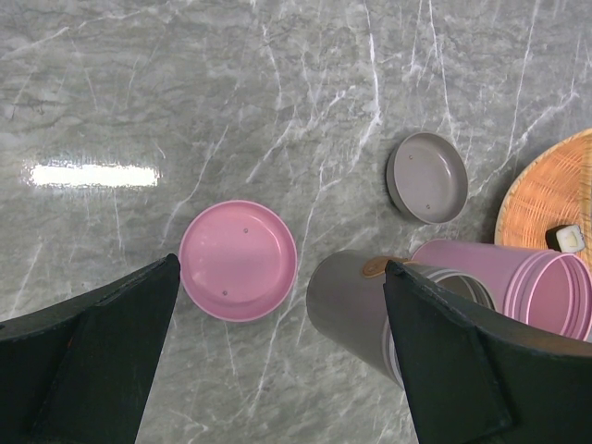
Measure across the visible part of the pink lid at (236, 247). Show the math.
Real size ≈ 11.4 cm
Edge pixels: (230, 200), (246, 321)
Apparent size = √((246 - 230)² + (321 - 200)²) = 122 px
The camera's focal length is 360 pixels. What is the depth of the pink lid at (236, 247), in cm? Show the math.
Depth = focal length × real size / apparent size = 360 × 11.4 / 122 = 33.6 cm
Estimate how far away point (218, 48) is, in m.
0.347
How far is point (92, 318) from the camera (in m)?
0.088
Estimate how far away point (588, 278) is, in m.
0.350
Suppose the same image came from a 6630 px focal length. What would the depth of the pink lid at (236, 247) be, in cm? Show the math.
Depth = focal length × real size / apparent size = 6630 × 11.4 / 122 = 619.5 cm
